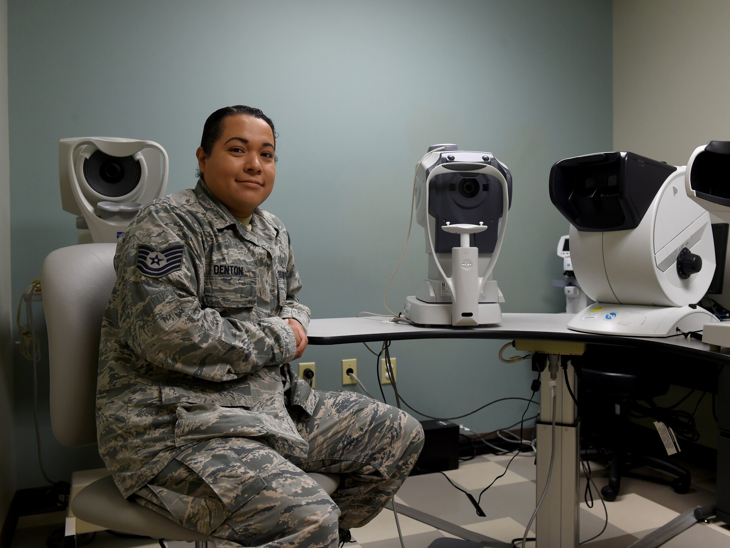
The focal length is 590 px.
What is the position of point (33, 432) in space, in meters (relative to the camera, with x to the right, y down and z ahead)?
(-1.22, 0.58, 2.20)

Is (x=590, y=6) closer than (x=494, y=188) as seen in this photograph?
No

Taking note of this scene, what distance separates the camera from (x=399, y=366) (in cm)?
280

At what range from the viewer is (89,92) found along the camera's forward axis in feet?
7.49

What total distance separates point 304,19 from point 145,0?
647mm

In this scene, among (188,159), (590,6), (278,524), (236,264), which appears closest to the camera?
(278,524)

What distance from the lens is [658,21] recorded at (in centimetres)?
299

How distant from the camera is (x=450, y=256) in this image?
184 centimetres

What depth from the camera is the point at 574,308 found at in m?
2.88

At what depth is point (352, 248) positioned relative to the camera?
270cm

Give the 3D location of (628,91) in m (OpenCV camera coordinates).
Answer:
(1.44, -0.99, 3.16)

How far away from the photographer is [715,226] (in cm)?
246

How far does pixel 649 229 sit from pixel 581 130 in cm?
176

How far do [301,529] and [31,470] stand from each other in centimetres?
159

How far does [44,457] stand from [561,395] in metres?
1.87

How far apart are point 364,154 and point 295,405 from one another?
153 cm

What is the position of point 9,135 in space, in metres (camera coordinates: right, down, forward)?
(-1.29, -0.50, 2.17)

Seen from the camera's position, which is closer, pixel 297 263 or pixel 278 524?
pixel 278 524

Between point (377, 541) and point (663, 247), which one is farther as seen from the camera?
point (377, 541)

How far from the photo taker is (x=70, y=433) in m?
1.30

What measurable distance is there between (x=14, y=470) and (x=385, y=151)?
77.1 inches

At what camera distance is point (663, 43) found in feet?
9.72

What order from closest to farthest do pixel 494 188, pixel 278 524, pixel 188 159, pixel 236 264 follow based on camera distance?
1. pixel 278 524
2. pixel 236 264
3. pixel 494 188
4. pixel 188 159
